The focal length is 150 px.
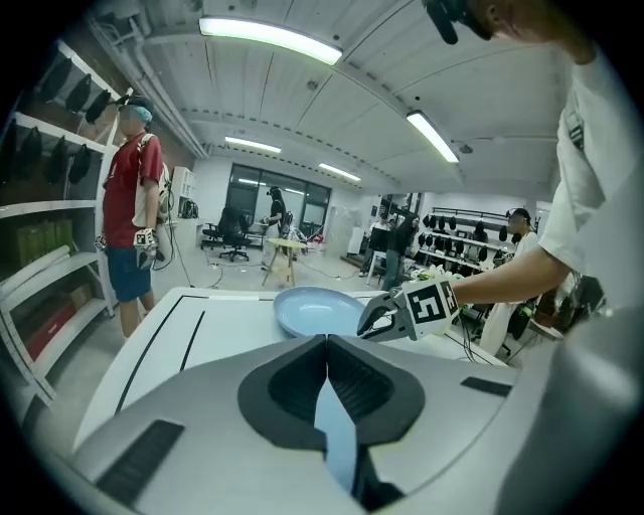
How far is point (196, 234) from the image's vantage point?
337.8 cm

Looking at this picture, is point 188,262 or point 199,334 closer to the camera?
point 199,334

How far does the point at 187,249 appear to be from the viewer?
2.84 m

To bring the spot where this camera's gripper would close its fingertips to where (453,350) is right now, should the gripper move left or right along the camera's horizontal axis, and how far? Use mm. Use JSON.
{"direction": "right", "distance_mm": 341}

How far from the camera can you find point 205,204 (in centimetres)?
382.2

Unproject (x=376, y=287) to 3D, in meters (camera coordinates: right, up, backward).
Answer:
(1.160, -0.630, -3.314)

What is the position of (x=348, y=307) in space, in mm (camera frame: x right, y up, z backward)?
(68, -141, -432)

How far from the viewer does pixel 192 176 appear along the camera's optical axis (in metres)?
2.98

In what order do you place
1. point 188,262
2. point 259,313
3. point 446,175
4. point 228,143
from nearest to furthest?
point 259,313, point 188,262, point 446,175, point 228,143

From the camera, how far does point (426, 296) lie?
192 mm

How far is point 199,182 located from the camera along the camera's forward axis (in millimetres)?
3545

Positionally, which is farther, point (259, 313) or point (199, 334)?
point (259, 313)

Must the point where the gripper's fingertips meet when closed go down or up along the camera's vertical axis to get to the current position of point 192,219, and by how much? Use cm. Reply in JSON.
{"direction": "up", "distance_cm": 101.7}

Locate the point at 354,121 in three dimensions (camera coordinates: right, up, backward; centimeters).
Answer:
(49.4, 234.4, -203.1)

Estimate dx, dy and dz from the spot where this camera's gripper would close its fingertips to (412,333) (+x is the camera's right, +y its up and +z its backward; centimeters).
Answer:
(14.0, -7.4, -11.6)

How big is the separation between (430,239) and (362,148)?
2.49m

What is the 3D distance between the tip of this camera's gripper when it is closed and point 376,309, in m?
0.20

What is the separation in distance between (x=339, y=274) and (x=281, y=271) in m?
1.79

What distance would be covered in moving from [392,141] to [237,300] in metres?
3.40

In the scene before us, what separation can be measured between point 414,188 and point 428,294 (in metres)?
5.04

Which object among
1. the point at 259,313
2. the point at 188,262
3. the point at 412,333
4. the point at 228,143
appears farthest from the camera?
the point at 228,143

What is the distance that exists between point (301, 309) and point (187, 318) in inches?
11.04

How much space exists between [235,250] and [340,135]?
3.35m

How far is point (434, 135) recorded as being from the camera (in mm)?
1412

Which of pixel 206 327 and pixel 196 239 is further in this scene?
pixel 196 239

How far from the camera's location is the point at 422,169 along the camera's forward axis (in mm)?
2939

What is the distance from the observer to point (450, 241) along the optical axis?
256.3 centimetres
